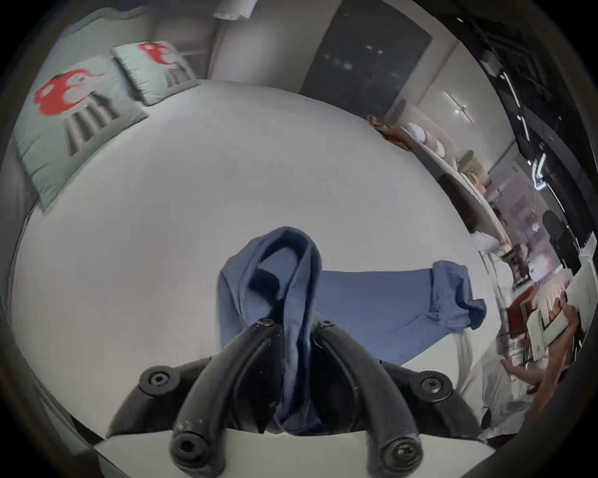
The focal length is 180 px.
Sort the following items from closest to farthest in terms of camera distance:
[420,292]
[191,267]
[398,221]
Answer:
[191,267], [420,292], [398,221]

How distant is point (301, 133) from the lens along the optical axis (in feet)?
1.57

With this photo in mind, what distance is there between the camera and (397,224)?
1.200ft

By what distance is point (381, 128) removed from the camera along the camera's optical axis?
2.841ft

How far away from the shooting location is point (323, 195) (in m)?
0.33

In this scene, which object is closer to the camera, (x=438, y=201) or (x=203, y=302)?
(x=203, y=302)

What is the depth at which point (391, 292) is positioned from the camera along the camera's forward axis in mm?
233

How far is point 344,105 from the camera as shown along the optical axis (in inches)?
85.95

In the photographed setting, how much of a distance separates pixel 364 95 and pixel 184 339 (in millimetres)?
3183

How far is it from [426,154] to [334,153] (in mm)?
2111

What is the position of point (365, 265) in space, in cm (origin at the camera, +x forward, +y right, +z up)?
(26.3, 10.2, -4.2)

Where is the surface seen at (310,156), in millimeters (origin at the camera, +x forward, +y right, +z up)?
(404, 27, 202)

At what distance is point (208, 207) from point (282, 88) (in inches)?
105.93

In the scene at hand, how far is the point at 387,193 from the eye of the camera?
17.04 inches

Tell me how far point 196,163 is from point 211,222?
15.0 centimetres

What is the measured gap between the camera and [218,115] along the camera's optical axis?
1.371 feet

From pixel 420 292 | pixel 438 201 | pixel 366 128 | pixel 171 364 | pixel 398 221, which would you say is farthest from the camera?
pixel 366 128

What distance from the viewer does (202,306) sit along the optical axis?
0.528 ft

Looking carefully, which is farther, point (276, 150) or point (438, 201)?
point (438, 201)

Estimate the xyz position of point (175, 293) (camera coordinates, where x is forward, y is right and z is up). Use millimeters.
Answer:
(157, -136, -60)

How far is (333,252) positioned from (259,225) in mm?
113

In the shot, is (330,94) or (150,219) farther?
(330,94)
